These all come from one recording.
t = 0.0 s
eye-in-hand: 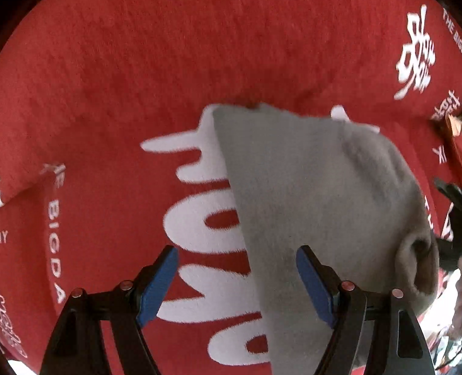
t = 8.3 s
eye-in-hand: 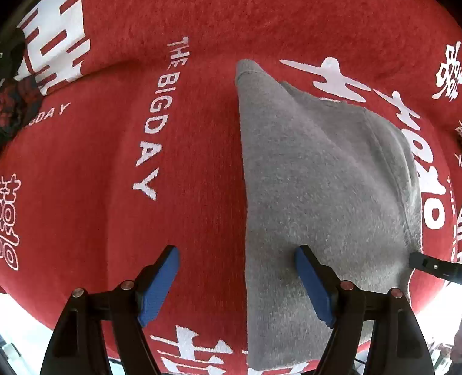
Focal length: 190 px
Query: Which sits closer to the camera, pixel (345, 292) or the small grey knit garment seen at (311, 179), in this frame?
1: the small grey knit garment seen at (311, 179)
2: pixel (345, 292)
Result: 2
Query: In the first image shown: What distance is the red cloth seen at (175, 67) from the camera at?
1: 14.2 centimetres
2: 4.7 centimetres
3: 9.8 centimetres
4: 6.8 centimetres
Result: 1
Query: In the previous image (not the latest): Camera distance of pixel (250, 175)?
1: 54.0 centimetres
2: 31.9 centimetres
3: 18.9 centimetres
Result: 3
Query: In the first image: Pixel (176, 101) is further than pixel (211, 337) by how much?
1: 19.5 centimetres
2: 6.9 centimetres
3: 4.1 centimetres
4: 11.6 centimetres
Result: 3
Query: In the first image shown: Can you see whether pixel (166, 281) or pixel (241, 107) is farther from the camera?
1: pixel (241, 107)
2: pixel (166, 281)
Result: 1
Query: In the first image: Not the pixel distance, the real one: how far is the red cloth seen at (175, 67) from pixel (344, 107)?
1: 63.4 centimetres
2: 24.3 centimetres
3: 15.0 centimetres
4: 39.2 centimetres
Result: 2
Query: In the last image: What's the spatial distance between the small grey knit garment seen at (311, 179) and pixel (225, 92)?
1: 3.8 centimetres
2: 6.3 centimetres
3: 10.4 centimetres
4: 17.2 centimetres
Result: 4
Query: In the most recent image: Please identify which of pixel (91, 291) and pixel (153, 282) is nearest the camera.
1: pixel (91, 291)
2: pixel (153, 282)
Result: 2
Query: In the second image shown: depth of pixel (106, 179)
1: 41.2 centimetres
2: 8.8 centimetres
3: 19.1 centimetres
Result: 3
